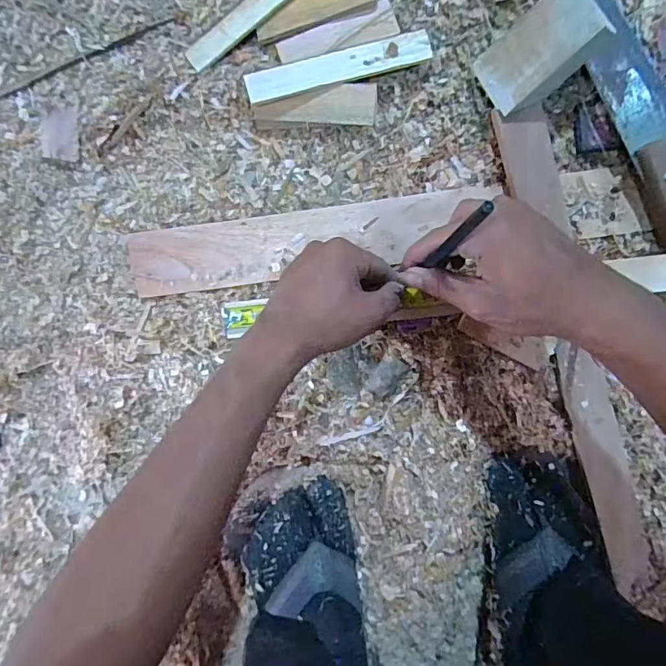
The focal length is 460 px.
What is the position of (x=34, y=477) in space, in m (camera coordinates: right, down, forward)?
(-0.270, 0.130, 0.420)

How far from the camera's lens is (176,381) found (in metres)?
0.407

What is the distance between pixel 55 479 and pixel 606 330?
1.487ft

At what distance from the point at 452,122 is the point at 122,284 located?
31.9cm

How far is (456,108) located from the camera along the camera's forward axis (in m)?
0.390

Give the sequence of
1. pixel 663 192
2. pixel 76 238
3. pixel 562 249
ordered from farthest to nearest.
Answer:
1. pixel 76 238
2. pixel 663 192
3. pixel 562 249

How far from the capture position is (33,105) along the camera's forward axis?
15.61 inches

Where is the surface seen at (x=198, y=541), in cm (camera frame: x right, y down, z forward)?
(-7.8, 12.1, 26.9)

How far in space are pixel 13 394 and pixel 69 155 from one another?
0.709 feet

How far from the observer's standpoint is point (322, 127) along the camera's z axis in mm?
399

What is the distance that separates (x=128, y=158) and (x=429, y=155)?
0.872 feet

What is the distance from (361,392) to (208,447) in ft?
0.519

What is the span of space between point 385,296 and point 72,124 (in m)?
0.307

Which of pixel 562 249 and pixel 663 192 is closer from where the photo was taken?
pixel 562 249

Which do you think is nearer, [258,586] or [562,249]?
[562,249]

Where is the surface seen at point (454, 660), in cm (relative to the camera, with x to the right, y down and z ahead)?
(11.9, 32.2, 45.6)

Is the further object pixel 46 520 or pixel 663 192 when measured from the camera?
pixel 46 520

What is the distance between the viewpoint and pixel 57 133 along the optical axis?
0.396 meters

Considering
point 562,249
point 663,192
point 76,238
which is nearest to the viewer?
point 562,249

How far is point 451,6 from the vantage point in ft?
1.268

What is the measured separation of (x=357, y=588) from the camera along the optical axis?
0.421 metres

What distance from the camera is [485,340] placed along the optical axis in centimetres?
39.4

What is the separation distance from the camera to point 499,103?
37.4 cm
